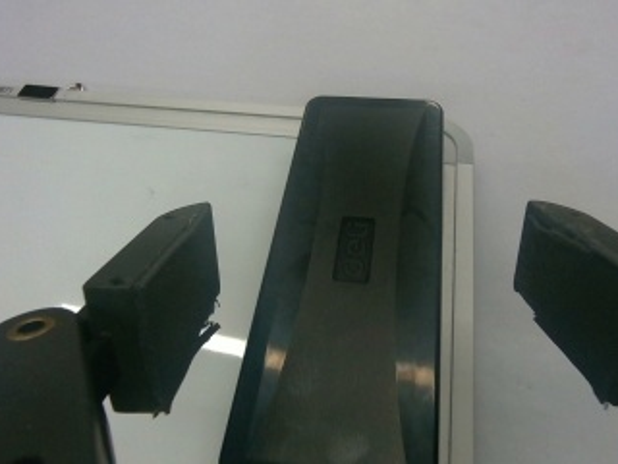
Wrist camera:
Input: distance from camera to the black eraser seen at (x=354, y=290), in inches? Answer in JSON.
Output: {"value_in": 4.5}
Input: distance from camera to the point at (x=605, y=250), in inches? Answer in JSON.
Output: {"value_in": 2.8}
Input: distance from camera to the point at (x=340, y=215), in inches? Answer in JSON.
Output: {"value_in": 5.0}
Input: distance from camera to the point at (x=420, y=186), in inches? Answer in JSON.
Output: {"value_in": 5.1}
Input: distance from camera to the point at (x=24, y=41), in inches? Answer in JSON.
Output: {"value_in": 10.0}
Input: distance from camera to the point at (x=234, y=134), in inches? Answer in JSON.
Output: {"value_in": 7.5}
